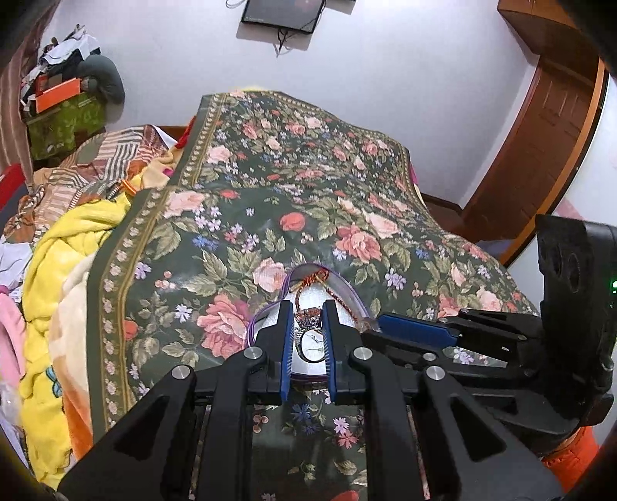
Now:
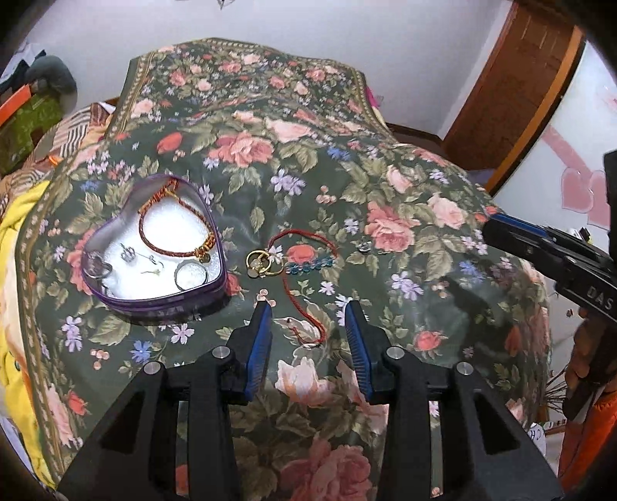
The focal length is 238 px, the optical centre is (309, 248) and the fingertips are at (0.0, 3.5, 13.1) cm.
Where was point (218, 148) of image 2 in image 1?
[341, 239]
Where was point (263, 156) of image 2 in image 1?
[376, 253]
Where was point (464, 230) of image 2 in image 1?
[500, 315]
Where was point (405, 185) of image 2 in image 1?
[461, 280]
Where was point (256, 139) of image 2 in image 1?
[365, 234]
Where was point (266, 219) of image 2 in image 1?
[381, 307]
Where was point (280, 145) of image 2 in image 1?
[382, 241]
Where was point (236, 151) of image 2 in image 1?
[356, 245]
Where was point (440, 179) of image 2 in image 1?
[485, 274]
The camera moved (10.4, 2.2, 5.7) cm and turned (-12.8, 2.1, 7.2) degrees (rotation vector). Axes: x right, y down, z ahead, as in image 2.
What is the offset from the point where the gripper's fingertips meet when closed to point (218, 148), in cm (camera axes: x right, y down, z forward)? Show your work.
Same point in image 1: (341, 239)
Lens distortion: too large to triangulate
Depth ≈ 19.3 cm
Right of the camera ≈ -8.4 cm
Down from the camera ≈ -9.2 cm
Offset = (right, down, depth) - fingertips = (-8.4, -9.2, 19.3) - (0.0, 3.5, 13.1) = (-8.4, -12.7, 6.2) cm
Between the fingers? no
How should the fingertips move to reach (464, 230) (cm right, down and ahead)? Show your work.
Same point in image 1: (500, 315)
Lens distortion: too large to triangulate
Depth ≈ 20.1 cm
Right of the camera ≈ 15.5 cm
Down from the camera ≈ -1.8 cm
Offset = (right, down, depth) - fingertips = (15.5, -1.8, 20.1) - (0.0, 3.5, 13.1) = (15.5, -5.3, 7.0) cm
Between the fingers? no
